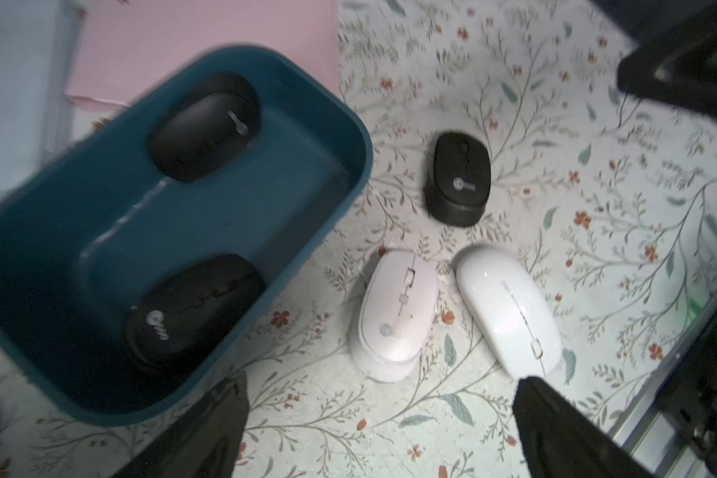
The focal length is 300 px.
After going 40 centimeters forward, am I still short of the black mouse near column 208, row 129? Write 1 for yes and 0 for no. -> 0
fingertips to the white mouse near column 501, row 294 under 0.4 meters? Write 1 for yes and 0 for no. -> 1
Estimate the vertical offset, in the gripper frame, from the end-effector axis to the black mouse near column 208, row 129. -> 0.045 meters up.
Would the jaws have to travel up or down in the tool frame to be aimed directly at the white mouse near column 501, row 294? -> Down.
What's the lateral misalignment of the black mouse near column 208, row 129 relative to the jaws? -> 0.135 meters left.
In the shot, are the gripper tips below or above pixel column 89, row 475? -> Above.
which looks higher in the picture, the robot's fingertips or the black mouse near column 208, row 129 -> The black mouse near column 208, row 129.
